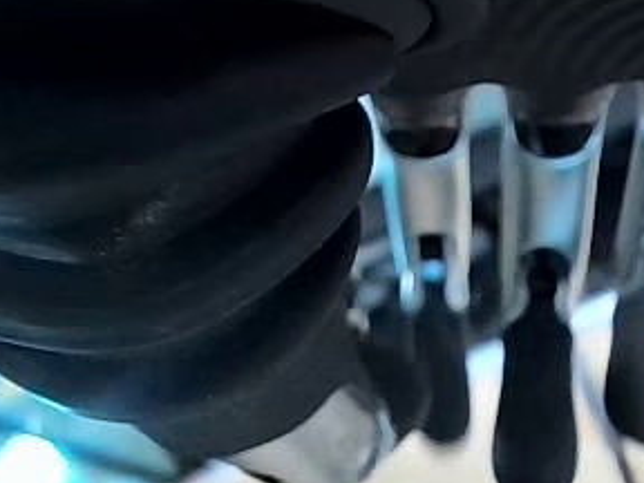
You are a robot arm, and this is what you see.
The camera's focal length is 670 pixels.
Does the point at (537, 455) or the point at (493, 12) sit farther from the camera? My answer is the point at (537, 455).
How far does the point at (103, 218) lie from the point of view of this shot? The camera is 5.6 cm from the point at (103, 218).
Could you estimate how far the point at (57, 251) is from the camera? That's 5.7 cm.
